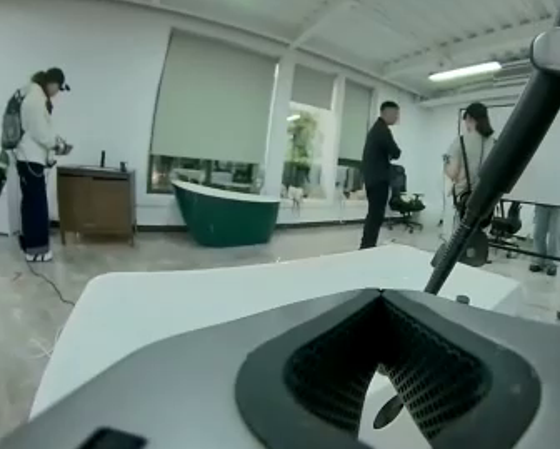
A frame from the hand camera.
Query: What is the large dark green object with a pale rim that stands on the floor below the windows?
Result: A bathtub
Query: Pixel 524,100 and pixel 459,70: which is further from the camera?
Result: Pixel 459,70.
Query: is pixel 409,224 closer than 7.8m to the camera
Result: Yes.
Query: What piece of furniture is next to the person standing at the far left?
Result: A brown wooden cabinet is next to that person.
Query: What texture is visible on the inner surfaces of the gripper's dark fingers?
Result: A grid-like, ridged texture
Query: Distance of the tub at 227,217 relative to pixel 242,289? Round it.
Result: About 2.0m.
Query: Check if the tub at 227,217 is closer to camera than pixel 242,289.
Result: No.
